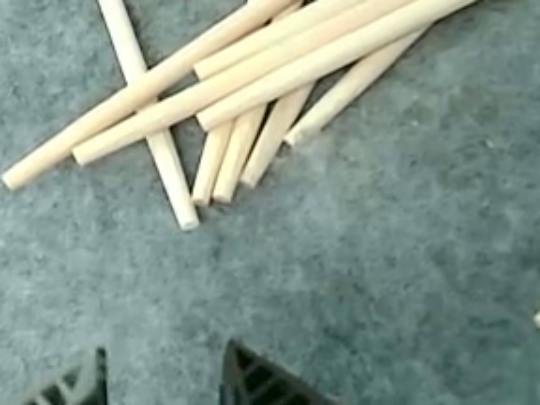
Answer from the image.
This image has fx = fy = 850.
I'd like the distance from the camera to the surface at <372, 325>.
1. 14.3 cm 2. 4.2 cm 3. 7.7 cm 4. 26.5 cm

1

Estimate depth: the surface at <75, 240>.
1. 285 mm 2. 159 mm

2

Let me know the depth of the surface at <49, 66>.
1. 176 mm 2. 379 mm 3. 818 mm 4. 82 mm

1

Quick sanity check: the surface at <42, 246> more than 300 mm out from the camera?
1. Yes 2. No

2

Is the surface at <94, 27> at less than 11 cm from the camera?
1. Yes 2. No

2

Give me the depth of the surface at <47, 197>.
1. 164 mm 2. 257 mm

1

